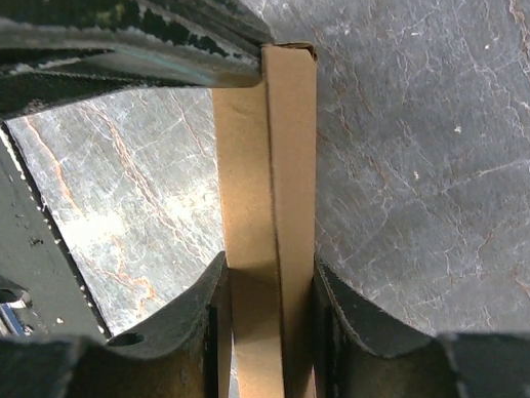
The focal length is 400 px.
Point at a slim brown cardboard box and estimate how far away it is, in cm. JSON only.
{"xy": [263, 121], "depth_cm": 10.1}
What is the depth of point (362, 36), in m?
0.167
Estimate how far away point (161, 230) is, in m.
0.218
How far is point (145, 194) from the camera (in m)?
0.212
